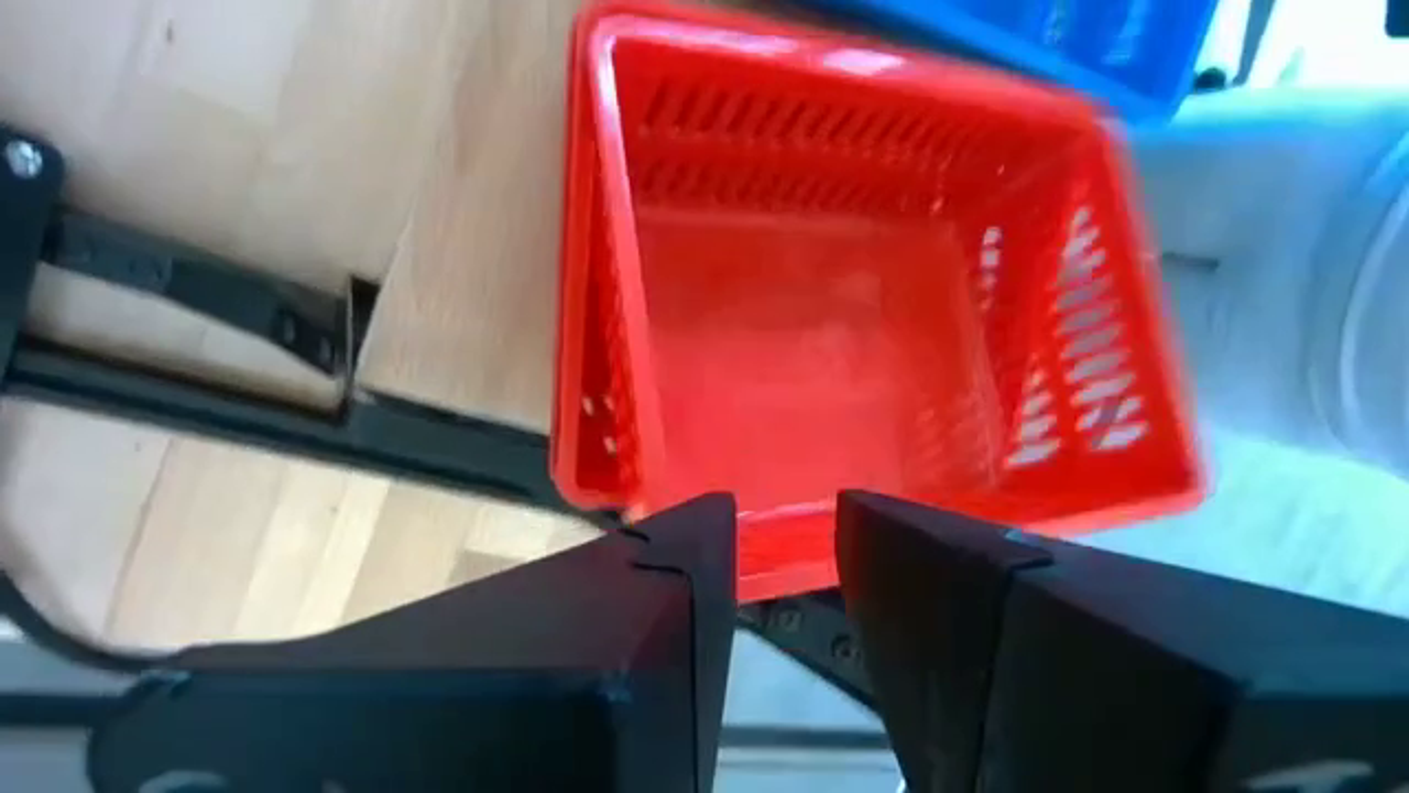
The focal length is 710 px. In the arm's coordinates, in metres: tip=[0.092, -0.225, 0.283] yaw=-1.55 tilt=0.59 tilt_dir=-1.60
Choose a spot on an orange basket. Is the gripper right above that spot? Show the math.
Orange basket: at (864, 318)
Where the gripper would land: (497, 331)
Offset right in the picture ~ 0.118 m
Offset up in the picture ~ -0.006 m
Picture right, in the arm's axes = (cos(yaw), sin(yaw)) = (cos(-1.55), sin(-1.55)) = (0.021, -1.000)
Picture up, in the arm's axes = (-sin(yaw), cos(yaw)) = (1.000, 0.021)
Move = offset right * picture right + offset up * picture up = 0.118 * (0.021, -1.000) + (-0.006) * (1.000, 0.021) = (-0.004, -0.118) m
Goal = tip + move = (0.092, -0.225) + (-0.004, -0.118) = (0.088, -0.343) m
Distance to move = sqrt((-0.004)**2 + (-0.118)**2) = 0.118 m
Lined up (within 0.02 m)? 0.118 >= 0.02, so no
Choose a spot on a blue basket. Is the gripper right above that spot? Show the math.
Blue basket: at (1112, 47)
Where the gripper would land: (497, 331)
Offset right in the picture ~ 0.195 m
Offset up in the picture ~ 0.081 m
Picture right, in the arm's axes = (cos(yaw), sin(yaw)) = (cos(-1.55), sin(-1.55)) = (0.021, -1.000)
Picture up, in the arm's axes = (-sin(yaw), cos(yaw)) = (1.000, 0.021)
Move = offset right * picture right + offset up * picture up = 0.195 * (0.021, -1.000) + 0.081 * (1.000, 0.021) = (0.085, -0.193) m
Goal = tip + move = (0.092, -0.225) + (0.085, -0.193) = (0.177, -0.418) m
Distance to move = sqrt(0.085**2 + (-0.193)**2) = 0.211 m
Lined up (within 0.02 m)? 0.211 >= 0.02, so no
